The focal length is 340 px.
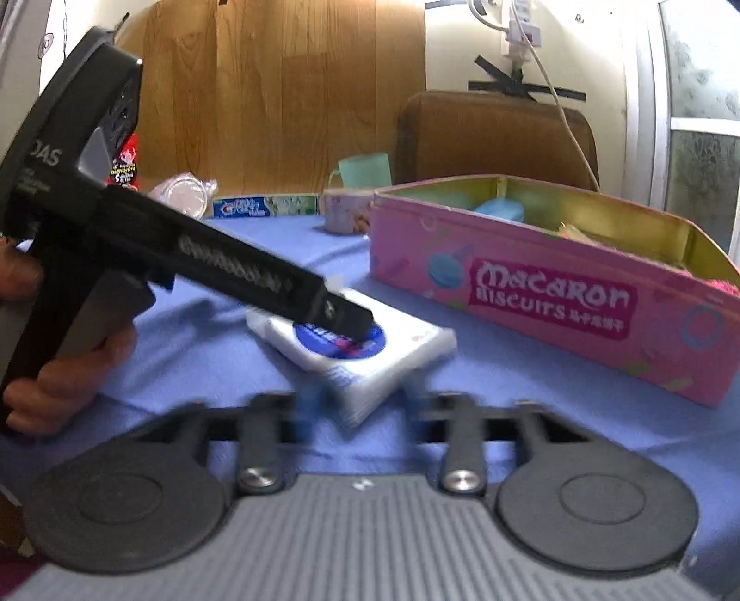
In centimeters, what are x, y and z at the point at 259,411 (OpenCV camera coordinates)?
(-2.6, 3.0, 8.5)

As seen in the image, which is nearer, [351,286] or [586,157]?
[351,286]

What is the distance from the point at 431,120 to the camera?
0.52 m

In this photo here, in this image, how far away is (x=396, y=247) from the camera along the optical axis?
0.25 m

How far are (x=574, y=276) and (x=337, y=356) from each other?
5.31 inches

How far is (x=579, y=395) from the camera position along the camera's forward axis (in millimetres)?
145

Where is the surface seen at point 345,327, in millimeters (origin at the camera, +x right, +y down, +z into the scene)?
(-5, 11, 125)

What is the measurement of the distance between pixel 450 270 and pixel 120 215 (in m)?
0.20

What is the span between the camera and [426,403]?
9.8cm

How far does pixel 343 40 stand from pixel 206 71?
295 millimetres

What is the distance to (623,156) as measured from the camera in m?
0.49

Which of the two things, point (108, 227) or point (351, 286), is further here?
point (351, 286)

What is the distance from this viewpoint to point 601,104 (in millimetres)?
458

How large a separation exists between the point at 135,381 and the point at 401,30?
2.078 feet

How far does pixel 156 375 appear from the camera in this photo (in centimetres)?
16.6

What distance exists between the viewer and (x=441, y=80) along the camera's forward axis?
1.668ft

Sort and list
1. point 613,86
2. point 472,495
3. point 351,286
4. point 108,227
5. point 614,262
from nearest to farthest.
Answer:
point 472,495 → point 108,227 → point 614,262 → point 351,286 → point 613,86

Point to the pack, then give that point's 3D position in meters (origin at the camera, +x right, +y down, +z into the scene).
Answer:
(356, 352), at (-0.001, 0.024, 0.146)
